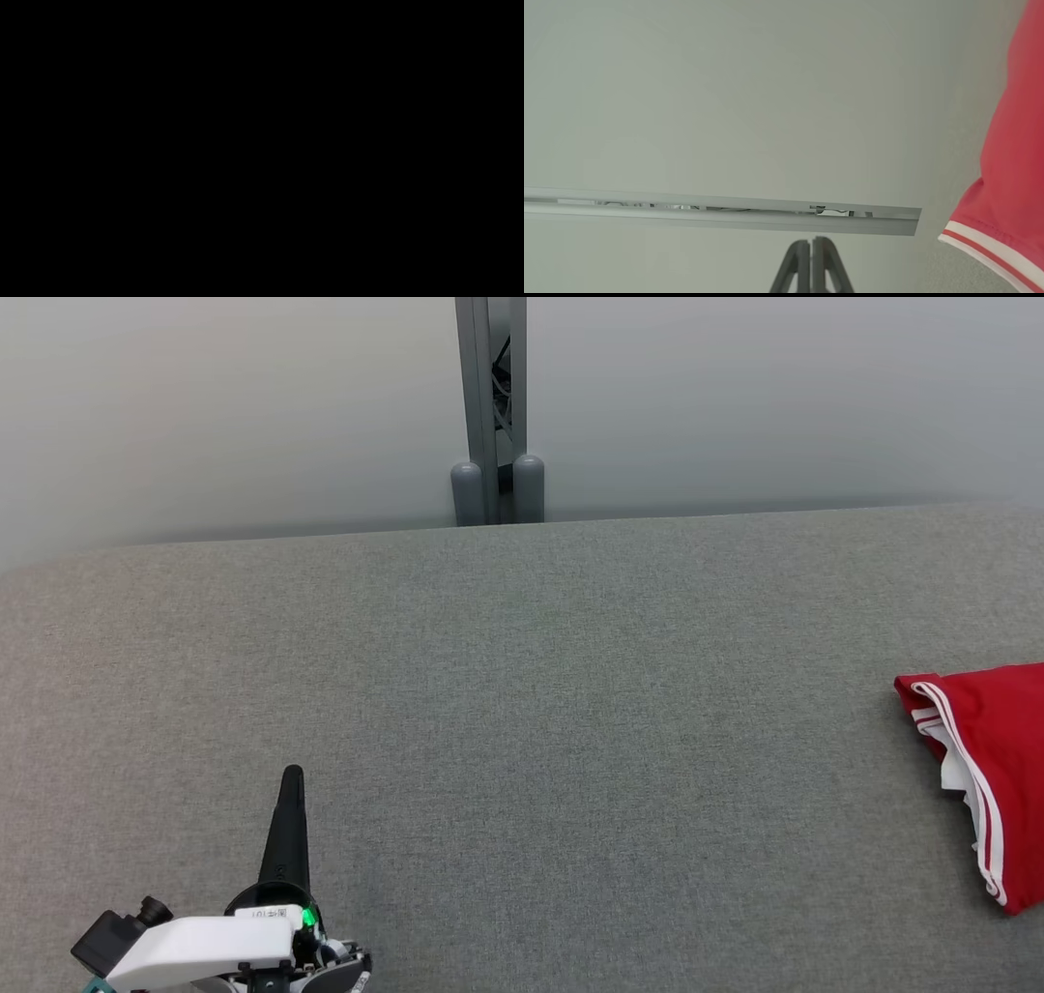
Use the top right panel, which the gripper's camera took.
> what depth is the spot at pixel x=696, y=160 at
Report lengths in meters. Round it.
0.78 m.
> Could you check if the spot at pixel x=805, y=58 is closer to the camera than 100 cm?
Yes.
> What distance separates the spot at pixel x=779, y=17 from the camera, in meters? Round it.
0.66 m.
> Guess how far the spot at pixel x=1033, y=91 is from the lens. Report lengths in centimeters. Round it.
16 cm.
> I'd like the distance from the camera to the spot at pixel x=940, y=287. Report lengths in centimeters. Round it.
33 cm.
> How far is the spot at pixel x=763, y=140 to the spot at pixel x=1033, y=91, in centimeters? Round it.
61 cm.
